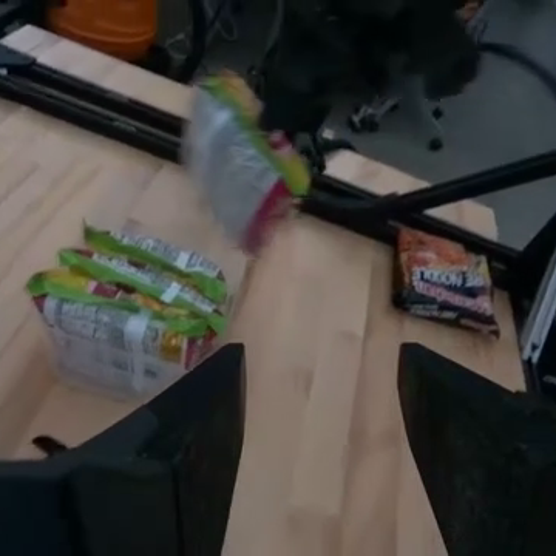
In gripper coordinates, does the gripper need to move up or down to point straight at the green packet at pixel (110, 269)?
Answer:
You'd move down.
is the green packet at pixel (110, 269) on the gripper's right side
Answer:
no
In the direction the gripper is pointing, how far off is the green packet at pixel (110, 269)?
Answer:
21.9 cm or so.
